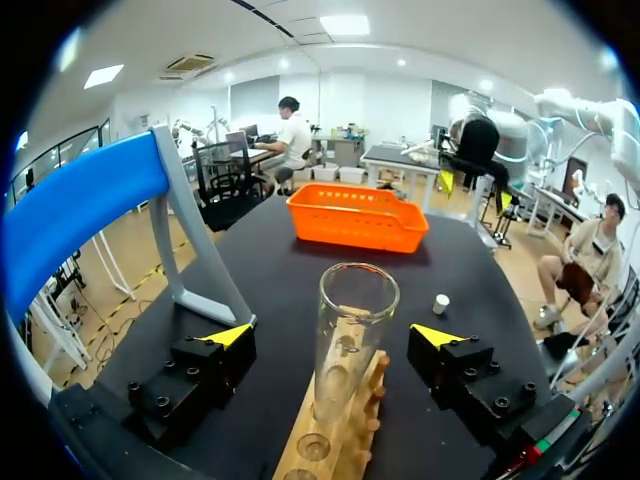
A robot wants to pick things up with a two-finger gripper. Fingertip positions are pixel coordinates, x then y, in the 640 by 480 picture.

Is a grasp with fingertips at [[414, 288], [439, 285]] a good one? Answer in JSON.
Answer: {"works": false, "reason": "misses"}

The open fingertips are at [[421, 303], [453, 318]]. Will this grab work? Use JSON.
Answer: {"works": true}

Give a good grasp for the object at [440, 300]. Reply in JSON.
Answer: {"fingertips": [[426, 302], [449, 314]]}

